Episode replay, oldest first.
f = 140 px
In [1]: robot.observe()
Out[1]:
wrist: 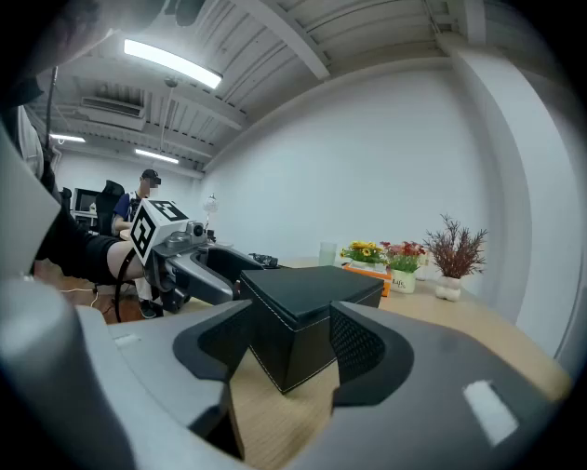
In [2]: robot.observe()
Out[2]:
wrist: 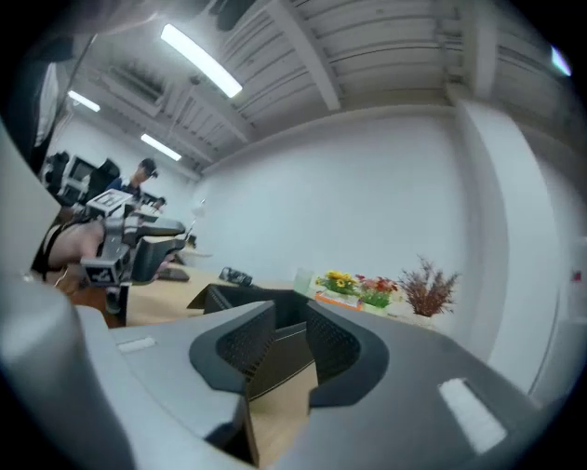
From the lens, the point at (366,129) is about 1.14 meters away.
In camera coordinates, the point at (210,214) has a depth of 2.42 meters.
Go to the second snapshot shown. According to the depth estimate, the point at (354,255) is 0.96 meters from the camera.
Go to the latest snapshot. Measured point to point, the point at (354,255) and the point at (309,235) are 0.41 meters apart.
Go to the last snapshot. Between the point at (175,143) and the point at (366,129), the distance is 4.68 meters.
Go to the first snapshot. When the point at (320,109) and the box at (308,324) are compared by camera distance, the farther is the point at (320,109).
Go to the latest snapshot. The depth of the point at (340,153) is 1.23 meters.
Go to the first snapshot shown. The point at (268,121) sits 1.73 meters from the camera.
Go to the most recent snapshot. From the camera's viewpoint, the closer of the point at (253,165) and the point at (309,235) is the point at (309,235).
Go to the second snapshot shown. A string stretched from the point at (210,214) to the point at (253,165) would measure 1.26 meters.
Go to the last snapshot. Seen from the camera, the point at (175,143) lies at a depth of 2.86 meters.
